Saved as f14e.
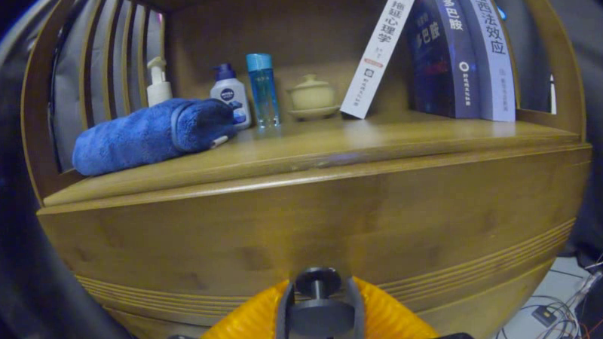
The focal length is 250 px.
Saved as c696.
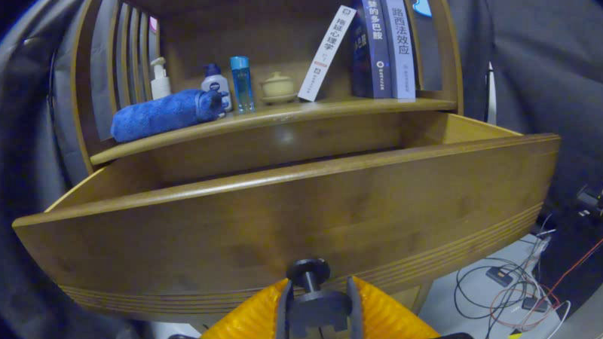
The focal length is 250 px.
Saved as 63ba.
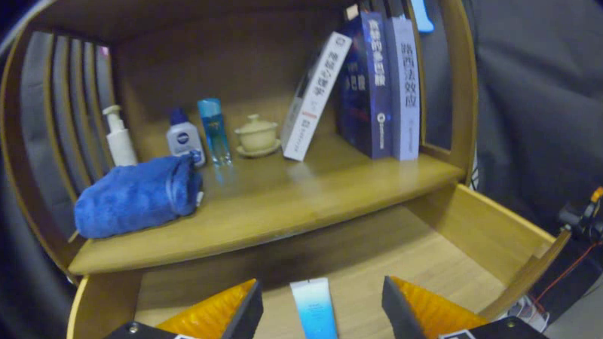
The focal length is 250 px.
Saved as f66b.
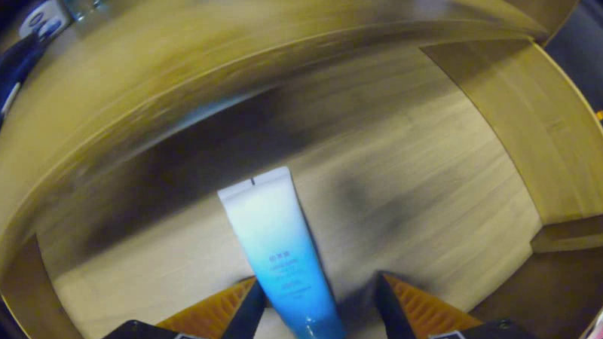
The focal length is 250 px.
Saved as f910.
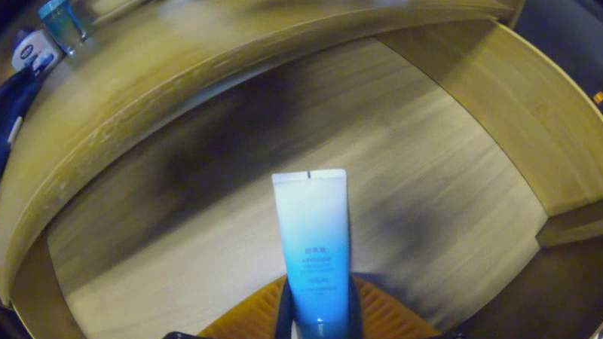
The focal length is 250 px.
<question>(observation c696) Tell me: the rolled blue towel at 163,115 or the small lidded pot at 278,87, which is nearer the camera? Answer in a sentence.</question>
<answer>Between the rolled blue towel at 163,115 and the small lidded pot at 278,87, the one closer to the camera is the rolled blue towel.</answer>
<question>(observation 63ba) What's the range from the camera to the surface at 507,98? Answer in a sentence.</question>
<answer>Relative to the camera, the surface at 507,98 sits at a depth of 70.8cm.</answer>
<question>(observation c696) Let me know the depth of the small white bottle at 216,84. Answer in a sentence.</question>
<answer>The distance between the lens and the small white bottle at 216,84 is 50.4cm.</answer>
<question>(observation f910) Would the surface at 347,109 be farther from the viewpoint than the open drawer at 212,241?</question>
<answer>yes</answer>
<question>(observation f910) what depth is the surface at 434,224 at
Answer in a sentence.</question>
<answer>The distance from the camera to the surface at 434,224 comes out to 14.6cm.</answer>
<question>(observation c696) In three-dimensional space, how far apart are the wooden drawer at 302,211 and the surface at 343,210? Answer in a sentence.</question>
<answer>The Euclidean distance from the wooden drawer at 302,211 to the surface at 343,210 measures 2.4cm.</answer>
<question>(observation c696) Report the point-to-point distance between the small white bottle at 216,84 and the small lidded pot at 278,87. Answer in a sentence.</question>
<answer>Measured point to point, the small white bottle at 216,84 and the small lidded pot at 278,87 are 14.6cm apart.</answer>
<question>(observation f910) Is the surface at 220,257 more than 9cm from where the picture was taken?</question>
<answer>yes</answer>
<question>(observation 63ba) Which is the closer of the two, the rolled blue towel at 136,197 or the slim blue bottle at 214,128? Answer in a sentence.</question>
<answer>Of the rolled blue towel at 136,197 and the slim blue bottle at 214,128, the shallower in depth is the rolled blue towel.</answer>
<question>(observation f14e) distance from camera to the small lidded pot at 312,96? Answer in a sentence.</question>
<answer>The range from the camera to the small lidded pot at 312,96 is 35.1cm.</answer>
